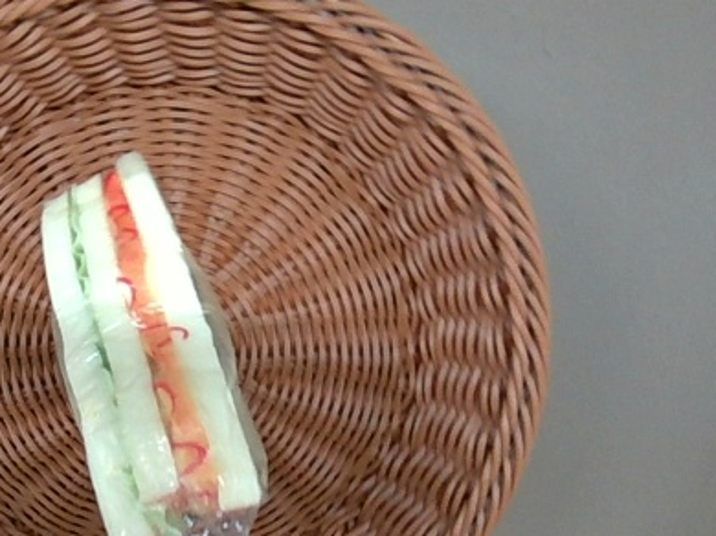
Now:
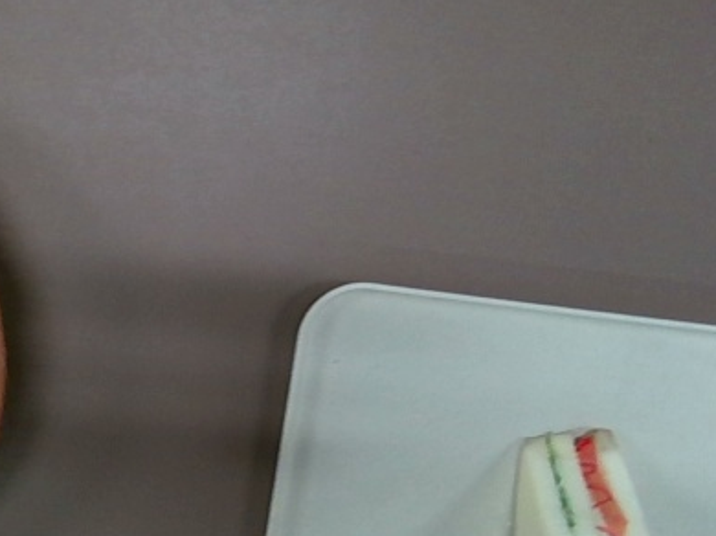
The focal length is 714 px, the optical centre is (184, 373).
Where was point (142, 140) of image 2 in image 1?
[664, 138]
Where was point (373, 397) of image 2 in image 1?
out of view
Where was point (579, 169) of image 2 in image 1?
out of view
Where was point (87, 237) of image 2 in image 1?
[573, 255]
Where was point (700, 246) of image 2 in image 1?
out of view
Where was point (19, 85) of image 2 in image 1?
[524, 60]
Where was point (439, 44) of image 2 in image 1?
out of view
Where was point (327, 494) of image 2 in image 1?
out of view
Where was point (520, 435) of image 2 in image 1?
out of view
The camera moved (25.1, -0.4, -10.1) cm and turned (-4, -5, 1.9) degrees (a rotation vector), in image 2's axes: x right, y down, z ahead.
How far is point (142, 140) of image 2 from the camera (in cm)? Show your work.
Same point in image 1: (664, 138)
Lens distortion: small
Corrected for the turn = (664, 138) rotated by (4, 5, -1.9) degrees = (766, 45)
Parallax in x = 766 - 142 = 624 px
Pixels from centre = 766 - 184 = 582 px
Depth = (focal length · move right - pixels from centre · move ahead) / parallax = (714 · 25.1 - 582 · (-10.1)) / 624 = (17921.4 - (-5878.2)) / 624 = 23799.6 / 624 = 38.1 cm
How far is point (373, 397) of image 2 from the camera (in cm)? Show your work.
Same point in image 1: out of view, so can't triangulate
Depth ≈ 40.7 cm
